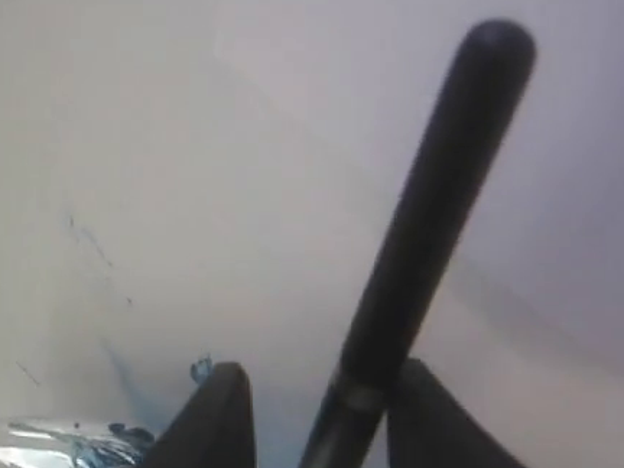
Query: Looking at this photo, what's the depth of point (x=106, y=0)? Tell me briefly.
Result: The camera is separated from point (x=106, y=0) by 199 mm.
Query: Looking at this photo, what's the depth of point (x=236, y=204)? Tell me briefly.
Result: The camera is separated from point (x=236, y=204) by 184 mm.
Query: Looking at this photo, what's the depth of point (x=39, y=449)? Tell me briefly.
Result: The camera is separated from point (x=39, y=449) by 244 mm.
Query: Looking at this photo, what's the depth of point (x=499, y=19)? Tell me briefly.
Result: The camera is separated from point (x=499, y=19) by 127 mm.
